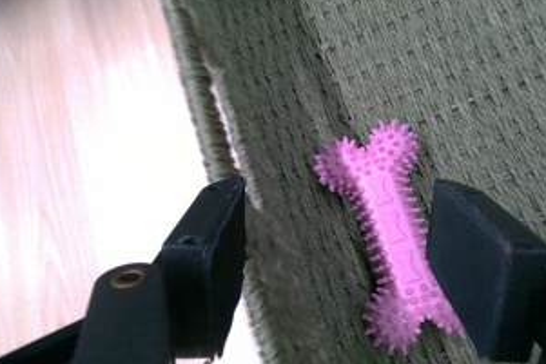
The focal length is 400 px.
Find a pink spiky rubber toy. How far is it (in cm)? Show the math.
Pixel: (361, 172)
Opposite edges: (363, 146), (419, 324)
Apparent size = √((419 − 363)² + (324 − 146)²) = 187 px
Physical size ≈ 9.4 cm
Distance from the camera = focal length × physical size / apparent size = 400 × 9.4 / 187 = 20.1 cm
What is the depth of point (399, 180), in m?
0.210
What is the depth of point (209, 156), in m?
0.134
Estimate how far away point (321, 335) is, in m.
0.208
